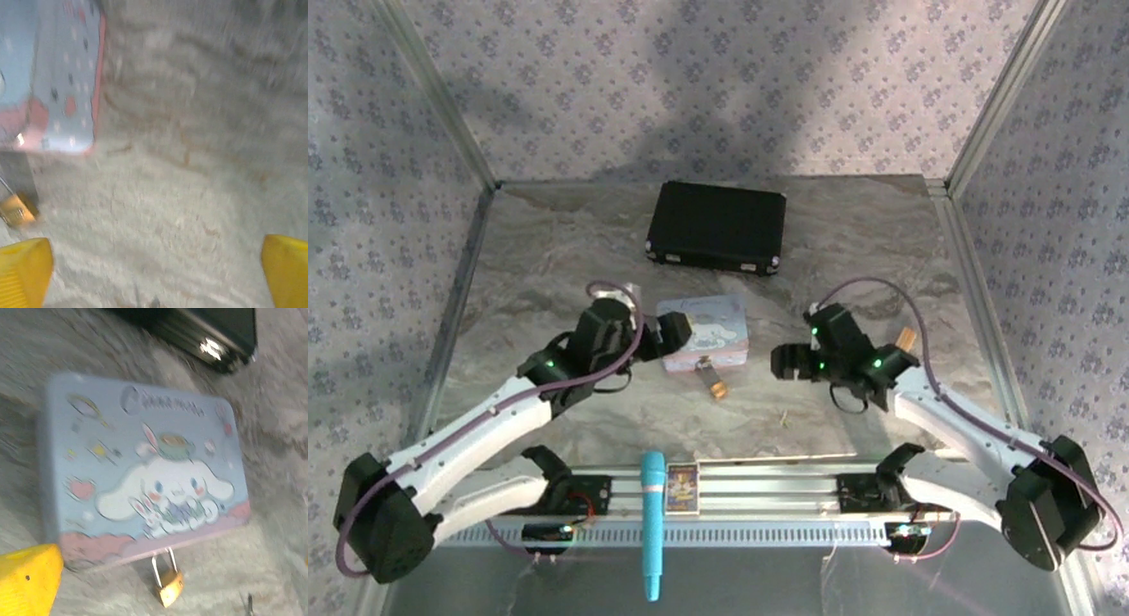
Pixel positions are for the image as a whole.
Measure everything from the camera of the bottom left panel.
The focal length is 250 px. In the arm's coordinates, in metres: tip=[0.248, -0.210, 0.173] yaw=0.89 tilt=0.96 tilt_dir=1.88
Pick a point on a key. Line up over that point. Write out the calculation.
Key: pixel (249, 604)
Where the gripper would land: (103, 550)
Error right in the image ≈ 0.226 m
Error up in the image ≈ -0.071 m
Image right, in the arm's axes = (cos(yaw), sin(yaw)) = (cos(0.89), sin(0.89)) = (0.629, 0.777)
Image up, in the arm's axes = (-sin(yaw), cos(yaw)) = (-0.777, 0.629)
Move = error right × image right + error up × image up = 0.226 × (0.629, 0.777) + (-0.071) × (-0.777, 0.629) = (0.197, 0.131) m
Target = tip + move = (0.248, -0.210) + (0.197, 0.131) = (0.445, -0.079) m
Length of the move = √(0.197² + 0.131²) = 0.237 m
Lined up before the move (within 0.02 m)? 0.237 ≥ 0.02, so no
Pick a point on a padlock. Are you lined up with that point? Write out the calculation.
Padlock: pixel (169, 587)
Where the gripper would land: (103, 550)
Error right in the image ≈ 0.087 m
Error up in the image ≈ -0.035 m
Image right, in the arm's axes = (cos(yaw), sin(yaw)) = (cos(0.89), sin(0.89)) = (0.629, 0.777)
Image up, in the arm's axes = (-sin(yaw), cos(yaw)) = (-0.777, 0.629)
Move = error right × image right + error up × image up = 0.087 × (0.629, 0.777) + (-0.035) × (-0.777, 0.629) = (0.082, 0.046) m
Target = tip + move = (0.248, -0.210) + (0.082, 0.046) = (0.330, -0.164) m
Length of the move = √(0.082² + 0.046²) = 0.094 m
Lined up (within 0.02 m)? 0.094 ≥ 0.02, so no
